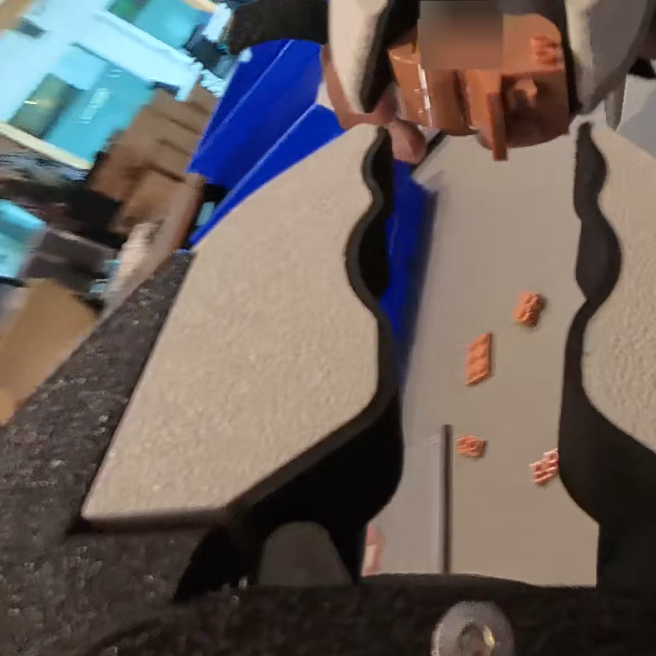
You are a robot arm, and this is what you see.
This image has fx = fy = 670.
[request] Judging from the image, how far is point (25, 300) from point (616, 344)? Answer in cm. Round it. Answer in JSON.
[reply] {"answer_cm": 220}
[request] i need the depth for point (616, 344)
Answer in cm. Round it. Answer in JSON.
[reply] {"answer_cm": 7}
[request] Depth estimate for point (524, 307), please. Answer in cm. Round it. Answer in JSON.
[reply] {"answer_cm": 32}
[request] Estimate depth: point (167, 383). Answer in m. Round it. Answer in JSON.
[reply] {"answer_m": 0.08}
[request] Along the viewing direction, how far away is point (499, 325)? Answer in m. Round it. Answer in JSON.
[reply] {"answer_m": 0.34}
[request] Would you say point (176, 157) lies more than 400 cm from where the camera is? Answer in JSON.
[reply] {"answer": false}
